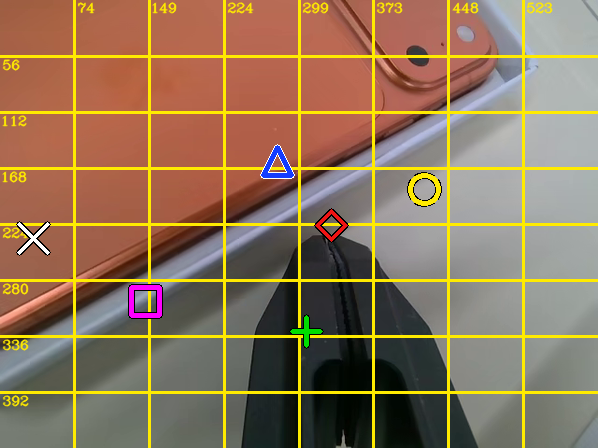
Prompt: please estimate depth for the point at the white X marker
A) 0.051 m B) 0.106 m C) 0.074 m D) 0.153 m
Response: C

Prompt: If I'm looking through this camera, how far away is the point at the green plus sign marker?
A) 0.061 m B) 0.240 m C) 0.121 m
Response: A

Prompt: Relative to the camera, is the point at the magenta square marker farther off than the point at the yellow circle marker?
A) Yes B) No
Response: B

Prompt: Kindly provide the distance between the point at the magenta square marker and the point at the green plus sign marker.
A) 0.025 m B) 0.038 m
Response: B

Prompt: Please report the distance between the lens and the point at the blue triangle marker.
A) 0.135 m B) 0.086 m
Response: B

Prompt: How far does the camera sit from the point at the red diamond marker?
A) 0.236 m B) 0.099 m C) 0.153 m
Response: B

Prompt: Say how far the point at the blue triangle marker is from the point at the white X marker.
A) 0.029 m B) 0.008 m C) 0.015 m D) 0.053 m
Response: D

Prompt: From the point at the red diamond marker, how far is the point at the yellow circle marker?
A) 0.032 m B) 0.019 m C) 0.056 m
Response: A

